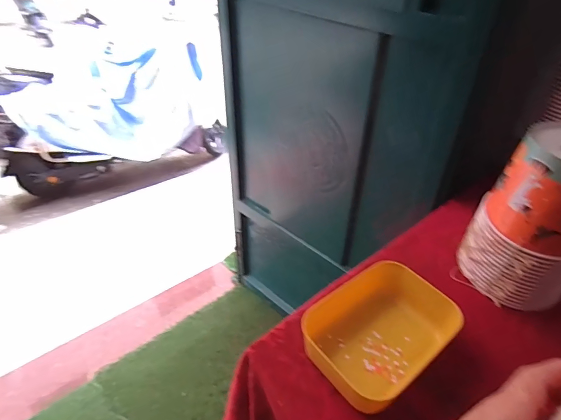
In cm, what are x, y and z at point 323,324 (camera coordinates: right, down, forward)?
(5.9, 15.2, 47.9)

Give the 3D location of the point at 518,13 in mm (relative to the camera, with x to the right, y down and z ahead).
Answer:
(465, -384, 658)

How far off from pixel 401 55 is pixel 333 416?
2.033ft

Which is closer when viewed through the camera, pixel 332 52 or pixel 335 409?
pixel 335 409

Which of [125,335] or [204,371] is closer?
[204,371]

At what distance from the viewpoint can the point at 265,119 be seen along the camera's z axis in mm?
1071

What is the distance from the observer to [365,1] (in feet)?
2.292

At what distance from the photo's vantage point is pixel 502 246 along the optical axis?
0.494 m

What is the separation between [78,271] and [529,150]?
2167 millimetres

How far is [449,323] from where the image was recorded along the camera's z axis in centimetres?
45.8

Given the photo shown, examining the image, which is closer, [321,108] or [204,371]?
[321,108]

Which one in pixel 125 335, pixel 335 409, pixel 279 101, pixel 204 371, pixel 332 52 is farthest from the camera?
pixel 125 335

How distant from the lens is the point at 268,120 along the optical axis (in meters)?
1.058

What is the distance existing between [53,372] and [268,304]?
0.748 m

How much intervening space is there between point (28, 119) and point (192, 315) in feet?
6.032

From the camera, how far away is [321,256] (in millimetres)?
1095

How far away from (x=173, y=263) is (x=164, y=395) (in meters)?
0.970

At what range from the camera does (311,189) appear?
3.343ft

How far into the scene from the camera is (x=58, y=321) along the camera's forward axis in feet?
5.780

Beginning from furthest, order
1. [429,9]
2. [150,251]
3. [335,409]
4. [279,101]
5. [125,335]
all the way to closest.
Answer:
1. [150,251]
2. [125,335]
3. [279,101]
4. [429,9]
5. [335,409]

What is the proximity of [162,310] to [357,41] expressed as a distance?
1262 millimetres

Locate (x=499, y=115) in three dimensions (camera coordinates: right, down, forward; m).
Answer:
(0.496, -0.214, 0.768)

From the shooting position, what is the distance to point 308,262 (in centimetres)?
114.7
